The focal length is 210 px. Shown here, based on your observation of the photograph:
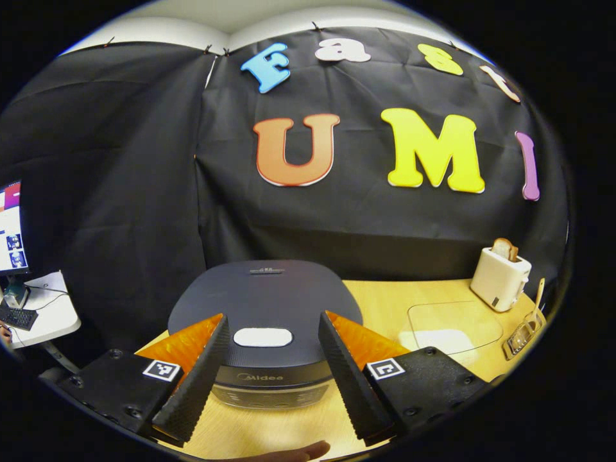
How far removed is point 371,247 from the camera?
1.971 feet

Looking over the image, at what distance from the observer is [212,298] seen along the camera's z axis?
20.6cm

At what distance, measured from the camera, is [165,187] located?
60.4cm

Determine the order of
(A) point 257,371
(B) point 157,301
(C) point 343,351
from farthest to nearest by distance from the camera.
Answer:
1. (B) point 157,301
2. (A) point 257,371
3. (C) point 343,351

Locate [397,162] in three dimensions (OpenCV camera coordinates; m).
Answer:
(0.267, -0.224, 0.524)

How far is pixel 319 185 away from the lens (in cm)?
59.9

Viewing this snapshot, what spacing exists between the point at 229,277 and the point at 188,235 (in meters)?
0.560

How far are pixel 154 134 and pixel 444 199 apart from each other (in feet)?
3.392

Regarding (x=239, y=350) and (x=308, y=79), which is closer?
(x=239, y=350)

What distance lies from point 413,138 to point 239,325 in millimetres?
640

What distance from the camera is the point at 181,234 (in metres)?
0.673

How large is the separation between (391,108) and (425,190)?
0.299 m

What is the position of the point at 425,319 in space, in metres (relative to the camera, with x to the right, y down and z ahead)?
(0.295, 0.237, 0.394)

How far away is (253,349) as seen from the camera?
0.136 m

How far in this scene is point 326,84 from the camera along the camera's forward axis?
0.537 meters

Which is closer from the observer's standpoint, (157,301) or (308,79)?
(308,79)

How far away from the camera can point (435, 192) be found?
1.661 feet
